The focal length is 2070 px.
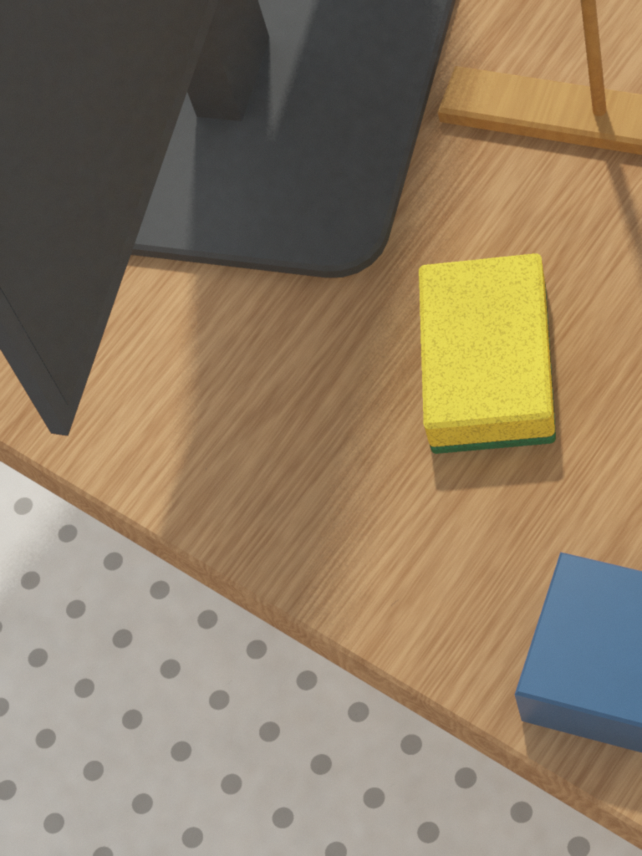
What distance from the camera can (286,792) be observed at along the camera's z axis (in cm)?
161.7

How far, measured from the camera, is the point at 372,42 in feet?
3.522

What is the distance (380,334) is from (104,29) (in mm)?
220

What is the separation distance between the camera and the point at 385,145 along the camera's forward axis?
1040mm

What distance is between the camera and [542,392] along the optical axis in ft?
3.067

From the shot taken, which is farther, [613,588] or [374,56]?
[374,56]

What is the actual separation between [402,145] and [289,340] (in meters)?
0.118

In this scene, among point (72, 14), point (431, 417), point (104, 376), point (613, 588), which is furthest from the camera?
point (104, 376)

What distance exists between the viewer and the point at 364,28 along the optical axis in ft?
3.541

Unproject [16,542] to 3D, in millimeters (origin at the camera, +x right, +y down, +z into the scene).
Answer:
(-260, 98, 1771)

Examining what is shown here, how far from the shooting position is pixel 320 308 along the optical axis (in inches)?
39.80

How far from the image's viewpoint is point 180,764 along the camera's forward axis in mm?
1644

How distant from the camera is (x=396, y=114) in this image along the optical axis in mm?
1048

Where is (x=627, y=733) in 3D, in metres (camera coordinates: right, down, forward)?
(0.127, 0.126, 0.856)

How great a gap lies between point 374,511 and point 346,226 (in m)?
0.154

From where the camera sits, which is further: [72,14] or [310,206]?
[310,206]

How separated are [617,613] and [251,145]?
33.0 centimetres
